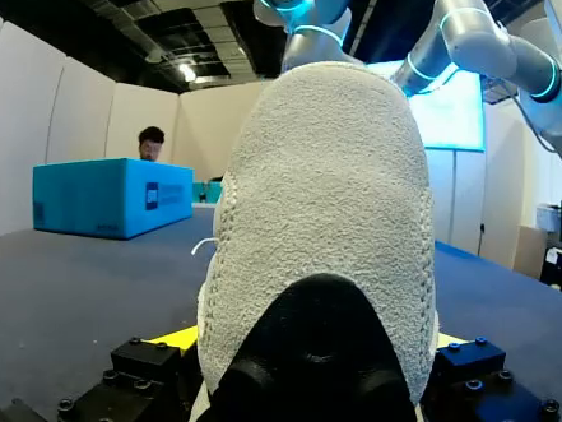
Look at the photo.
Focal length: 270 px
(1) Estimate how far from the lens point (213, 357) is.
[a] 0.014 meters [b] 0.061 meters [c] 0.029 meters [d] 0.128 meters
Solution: b
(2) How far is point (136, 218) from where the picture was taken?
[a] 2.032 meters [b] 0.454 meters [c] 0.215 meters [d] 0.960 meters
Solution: b
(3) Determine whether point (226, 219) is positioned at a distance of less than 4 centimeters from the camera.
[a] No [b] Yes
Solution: a
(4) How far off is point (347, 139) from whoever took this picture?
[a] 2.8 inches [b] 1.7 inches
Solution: a
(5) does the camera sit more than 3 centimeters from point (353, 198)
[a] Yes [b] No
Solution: a
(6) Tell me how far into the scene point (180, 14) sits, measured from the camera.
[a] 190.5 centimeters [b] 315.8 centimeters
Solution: b
